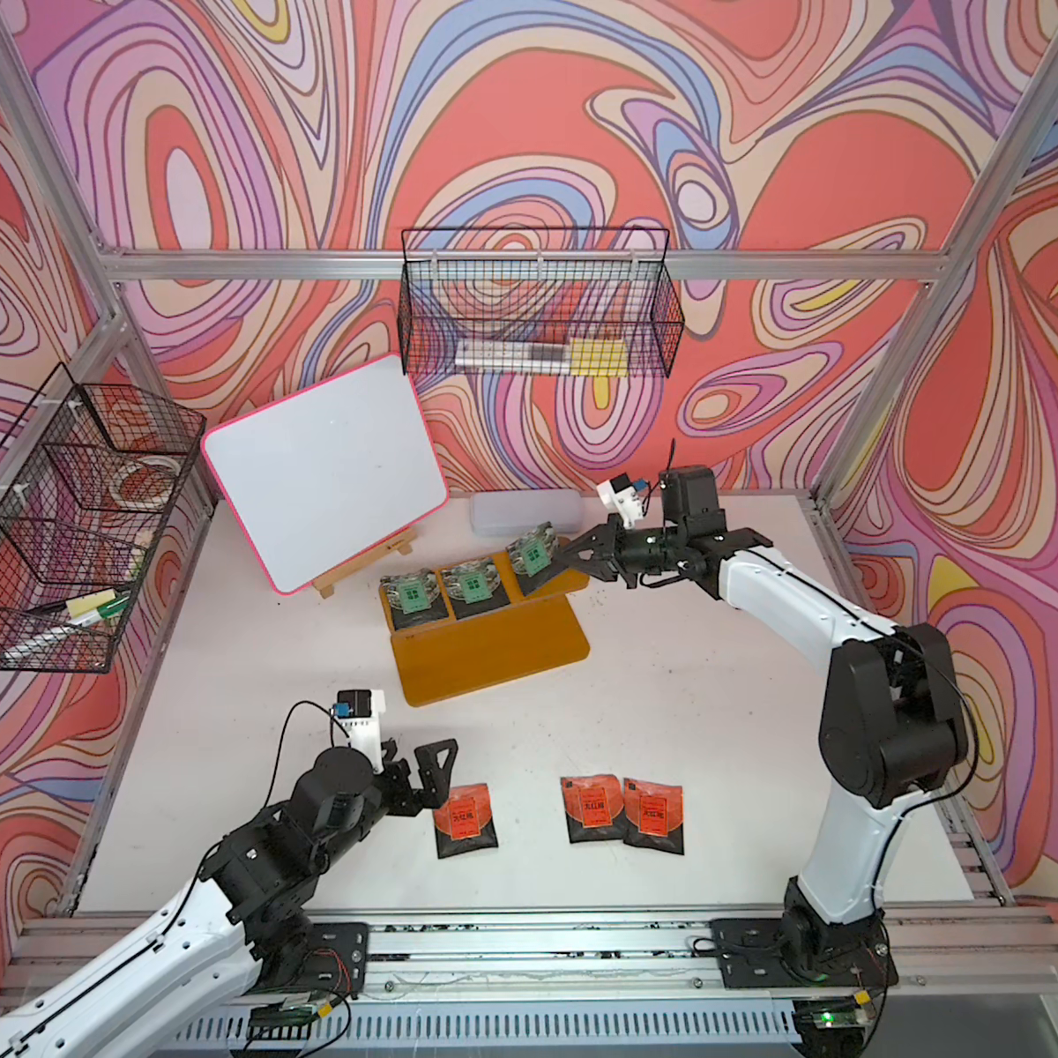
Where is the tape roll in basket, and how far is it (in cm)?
(168, 465), 89.2 cm
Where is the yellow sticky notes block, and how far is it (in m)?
(610, 353), 0.929 m
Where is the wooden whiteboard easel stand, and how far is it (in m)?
(401, 543), 1.100 m
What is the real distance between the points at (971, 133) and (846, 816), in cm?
83.6
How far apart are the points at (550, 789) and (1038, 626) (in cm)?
63.0
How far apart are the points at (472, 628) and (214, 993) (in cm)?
48.2
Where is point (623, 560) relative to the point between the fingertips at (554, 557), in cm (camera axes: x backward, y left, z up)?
7.0, -8.0, -0.3
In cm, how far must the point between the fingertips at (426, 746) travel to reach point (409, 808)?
10.9
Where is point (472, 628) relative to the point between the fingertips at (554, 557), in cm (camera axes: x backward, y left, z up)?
-1.0, 11.2, -9.7
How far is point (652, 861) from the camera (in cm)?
82.2
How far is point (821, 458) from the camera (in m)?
1.209
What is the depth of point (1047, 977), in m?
0.745
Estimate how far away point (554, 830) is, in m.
0.848
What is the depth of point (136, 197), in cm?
85.2
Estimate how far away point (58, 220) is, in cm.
83.6
